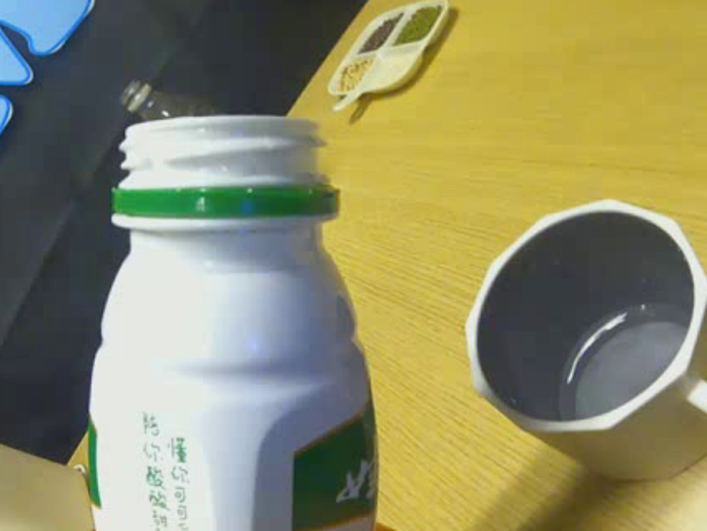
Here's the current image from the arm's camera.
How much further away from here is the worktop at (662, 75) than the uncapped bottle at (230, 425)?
20.6cm
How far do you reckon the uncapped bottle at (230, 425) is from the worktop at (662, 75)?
34.0cm
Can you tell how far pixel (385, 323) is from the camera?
33.7cm
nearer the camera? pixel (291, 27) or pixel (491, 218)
Pixel (491, 218)
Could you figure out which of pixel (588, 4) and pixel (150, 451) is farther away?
Pixel (588, 4)
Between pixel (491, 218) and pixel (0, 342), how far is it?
67.4cm
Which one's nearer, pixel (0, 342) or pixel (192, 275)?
Pixel (192, 275)
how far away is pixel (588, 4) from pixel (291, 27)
59.0cm
